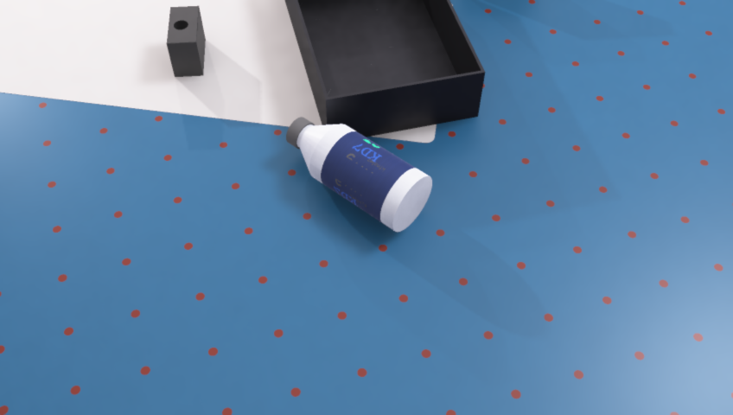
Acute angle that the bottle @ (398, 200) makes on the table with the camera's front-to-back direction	51°
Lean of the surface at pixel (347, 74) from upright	90°
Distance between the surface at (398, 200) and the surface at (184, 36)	32.1 cm
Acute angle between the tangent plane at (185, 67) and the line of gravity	0°
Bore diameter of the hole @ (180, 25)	1.6 cm
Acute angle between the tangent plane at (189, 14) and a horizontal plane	0°
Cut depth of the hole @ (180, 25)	1.1 cm
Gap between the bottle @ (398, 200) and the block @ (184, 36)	15.7 cm
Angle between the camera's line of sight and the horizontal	52°
